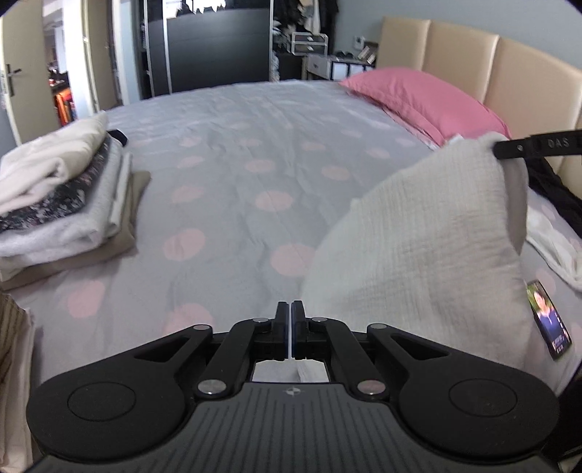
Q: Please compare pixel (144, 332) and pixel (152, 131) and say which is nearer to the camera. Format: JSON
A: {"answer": "pixel (144, 332)"}
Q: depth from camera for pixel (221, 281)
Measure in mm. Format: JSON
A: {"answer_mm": 361}
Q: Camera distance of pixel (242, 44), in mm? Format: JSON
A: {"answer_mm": 1874}
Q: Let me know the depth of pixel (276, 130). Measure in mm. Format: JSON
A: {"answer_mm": 787}
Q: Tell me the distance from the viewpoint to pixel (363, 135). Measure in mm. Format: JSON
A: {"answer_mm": 802}
